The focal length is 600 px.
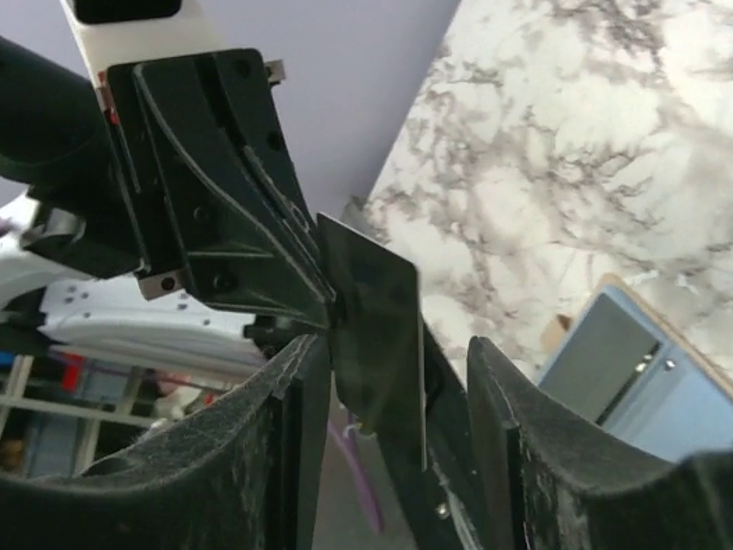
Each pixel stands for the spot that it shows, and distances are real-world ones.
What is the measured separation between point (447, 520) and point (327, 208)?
1.591 feet

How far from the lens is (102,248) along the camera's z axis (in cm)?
36.2

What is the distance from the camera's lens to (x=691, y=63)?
0.365m

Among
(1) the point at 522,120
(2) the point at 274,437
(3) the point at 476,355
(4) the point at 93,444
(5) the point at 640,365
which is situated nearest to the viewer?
(2) the point at 274,437

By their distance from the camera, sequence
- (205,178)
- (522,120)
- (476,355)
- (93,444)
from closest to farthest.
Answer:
1. (476,355)
2. (205,178)
3. (522,120)
4. (93,444)

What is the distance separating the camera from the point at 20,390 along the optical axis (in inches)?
91.93

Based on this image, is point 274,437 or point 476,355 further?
point 476,355

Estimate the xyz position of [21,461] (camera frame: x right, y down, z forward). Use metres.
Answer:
(-1.264, 0.686, 2.325)

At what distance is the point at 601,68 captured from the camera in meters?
0.443

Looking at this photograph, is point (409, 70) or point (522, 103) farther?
point (409, 70)

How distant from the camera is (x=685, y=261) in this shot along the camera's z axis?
0.334 metres

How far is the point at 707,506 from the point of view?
0.105 ft

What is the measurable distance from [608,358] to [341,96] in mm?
532

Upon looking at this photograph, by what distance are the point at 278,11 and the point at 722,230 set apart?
565 millimetres

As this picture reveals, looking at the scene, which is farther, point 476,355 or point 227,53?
point 227,53

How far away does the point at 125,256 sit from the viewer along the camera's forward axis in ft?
1.194

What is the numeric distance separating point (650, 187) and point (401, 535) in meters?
0.350

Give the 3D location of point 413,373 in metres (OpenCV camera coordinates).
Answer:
(0.016, 0.032, 0.195)

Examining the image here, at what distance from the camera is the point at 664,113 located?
375 millimetres

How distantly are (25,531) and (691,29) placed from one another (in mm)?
440

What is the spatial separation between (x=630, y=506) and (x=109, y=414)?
2.702 metres

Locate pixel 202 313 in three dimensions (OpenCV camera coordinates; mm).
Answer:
(-144, 34, 550)

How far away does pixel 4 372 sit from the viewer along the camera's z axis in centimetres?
232.3
